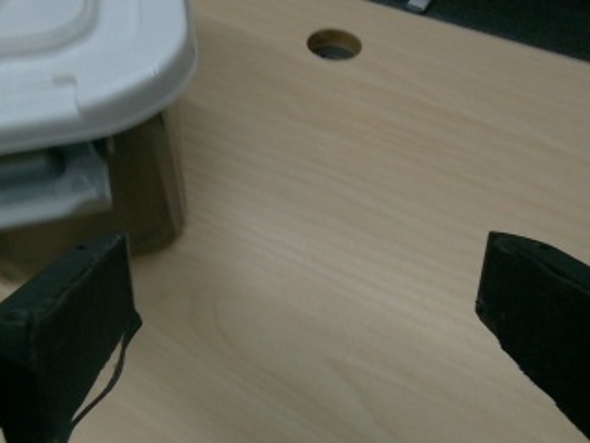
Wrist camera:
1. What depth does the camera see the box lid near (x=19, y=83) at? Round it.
The camera is 13cm from the box lid near (x=19, y=83).
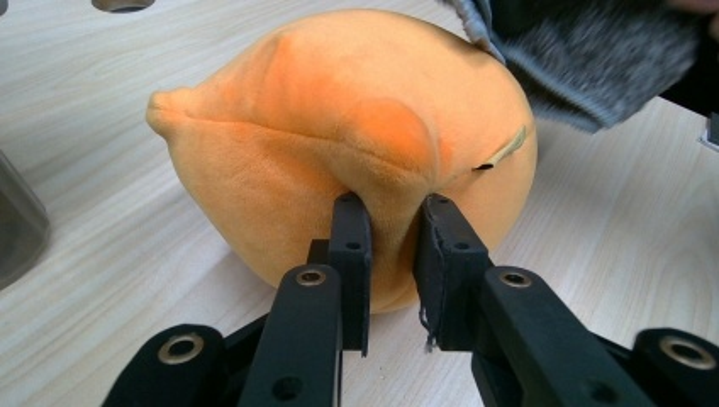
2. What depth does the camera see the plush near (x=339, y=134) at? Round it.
The camera is 10cm from the plush near (x=339, y=134).
